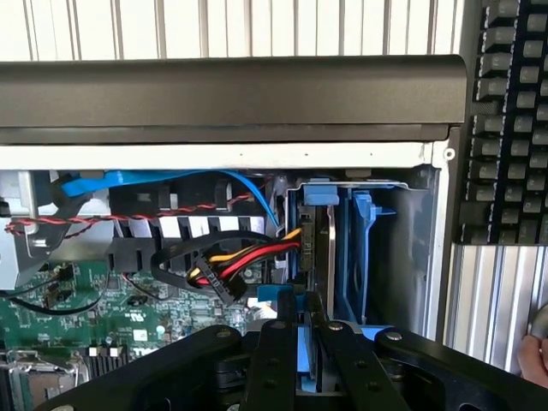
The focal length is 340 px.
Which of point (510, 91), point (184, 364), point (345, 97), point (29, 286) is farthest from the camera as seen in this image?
point (29, 286)

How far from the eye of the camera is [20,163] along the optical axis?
152mm

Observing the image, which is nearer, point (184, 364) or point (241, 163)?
point (184, 364)

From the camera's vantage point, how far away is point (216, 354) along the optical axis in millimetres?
94

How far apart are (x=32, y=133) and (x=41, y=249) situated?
62 mm

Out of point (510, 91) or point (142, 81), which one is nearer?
point (142, 81)

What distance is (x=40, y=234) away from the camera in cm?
16.9

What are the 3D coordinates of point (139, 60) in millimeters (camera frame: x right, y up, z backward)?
(-60, 67, -150)

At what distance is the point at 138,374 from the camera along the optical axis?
8.1cm

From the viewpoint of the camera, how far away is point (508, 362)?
1.150 ft

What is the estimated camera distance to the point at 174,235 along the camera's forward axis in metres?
0.233

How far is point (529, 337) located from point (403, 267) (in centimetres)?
24.8

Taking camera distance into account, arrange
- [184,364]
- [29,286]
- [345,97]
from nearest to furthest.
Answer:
[184,364]
[345,97]
[29,286]

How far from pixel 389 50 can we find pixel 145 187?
24.4cm

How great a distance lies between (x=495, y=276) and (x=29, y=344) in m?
0.477

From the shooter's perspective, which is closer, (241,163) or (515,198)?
(241,163)

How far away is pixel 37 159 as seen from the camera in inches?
5.97

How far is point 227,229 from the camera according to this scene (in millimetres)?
229

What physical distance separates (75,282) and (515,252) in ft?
1.422

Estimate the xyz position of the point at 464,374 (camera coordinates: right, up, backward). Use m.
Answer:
(0.048, -0.041, -0.083)

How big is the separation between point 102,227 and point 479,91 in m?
0.363

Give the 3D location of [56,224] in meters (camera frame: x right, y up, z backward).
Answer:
(-0.117, -0.008, -0.179)

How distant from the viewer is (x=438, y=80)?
140 millimetres
